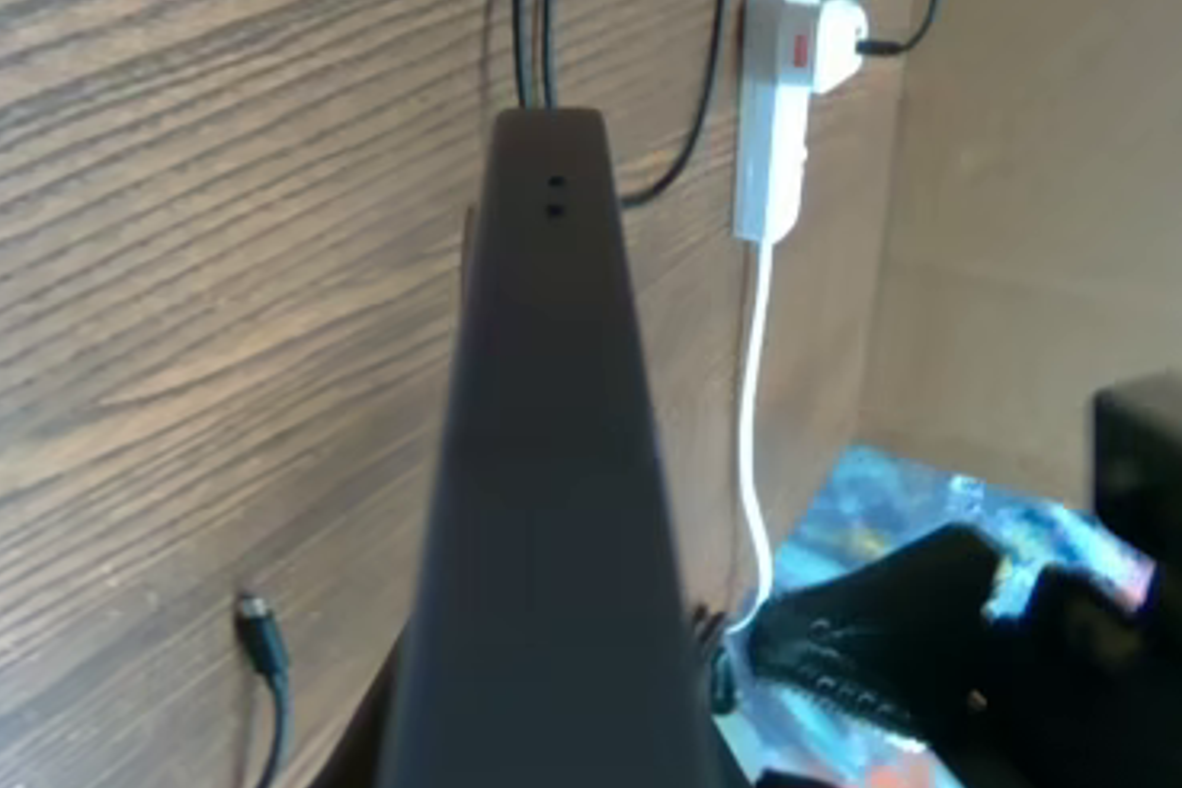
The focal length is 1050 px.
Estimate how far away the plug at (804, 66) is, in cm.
58.8
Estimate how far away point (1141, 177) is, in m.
0.863
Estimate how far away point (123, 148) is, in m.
0.263
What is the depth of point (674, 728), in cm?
6.3
